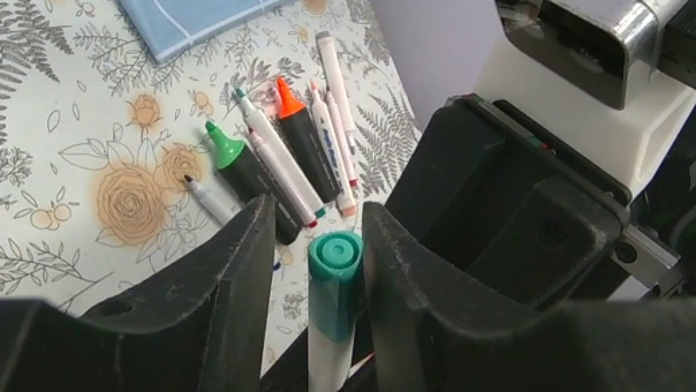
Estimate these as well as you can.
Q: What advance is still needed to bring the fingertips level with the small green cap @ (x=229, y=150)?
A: Around 12.7 cm
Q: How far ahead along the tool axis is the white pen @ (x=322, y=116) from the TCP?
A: Around 21.1 cm
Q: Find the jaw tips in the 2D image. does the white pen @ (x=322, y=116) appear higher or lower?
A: Higher
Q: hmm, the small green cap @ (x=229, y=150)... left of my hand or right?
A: Left
